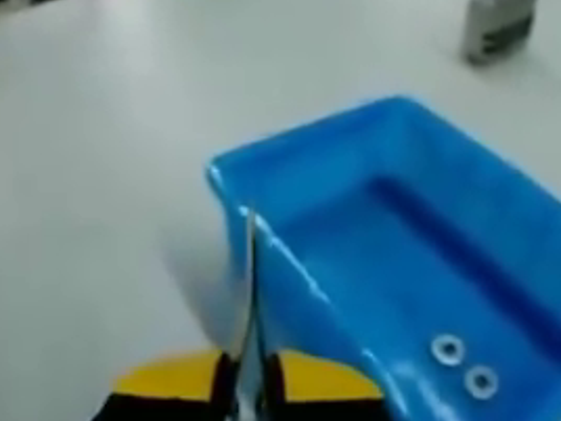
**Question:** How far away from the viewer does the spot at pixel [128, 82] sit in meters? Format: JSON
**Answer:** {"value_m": 0.361}

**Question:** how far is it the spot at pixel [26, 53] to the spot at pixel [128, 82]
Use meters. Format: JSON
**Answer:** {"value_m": 0.179}

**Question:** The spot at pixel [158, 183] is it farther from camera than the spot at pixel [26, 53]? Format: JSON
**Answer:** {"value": false}

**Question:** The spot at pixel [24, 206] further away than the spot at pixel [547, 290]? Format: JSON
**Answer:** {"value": true}

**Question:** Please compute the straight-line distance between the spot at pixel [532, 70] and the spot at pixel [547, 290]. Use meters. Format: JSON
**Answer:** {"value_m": 0.302}

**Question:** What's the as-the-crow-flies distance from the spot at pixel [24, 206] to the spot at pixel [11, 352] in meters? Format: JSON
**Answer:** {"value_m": 0.107}

